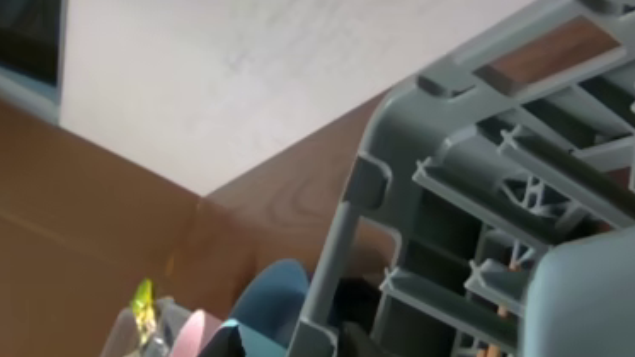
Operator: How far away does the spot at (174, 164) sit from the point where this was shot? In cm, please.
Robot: Approximately 111.0cm.
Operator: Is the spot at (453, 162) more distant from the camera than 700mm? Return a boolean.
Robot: False
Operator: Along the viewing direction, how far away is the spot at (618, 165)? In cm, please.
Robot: Approximately 26.9cm.
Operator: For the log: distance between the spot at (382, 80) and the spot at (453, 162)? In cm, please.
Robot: Approximately 27.8cm.
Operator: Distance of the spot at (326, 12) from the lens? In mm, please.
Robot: Approximately 509mm.
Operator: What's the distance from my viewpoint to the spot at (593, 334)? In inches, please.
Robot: Approximately 5.3in.
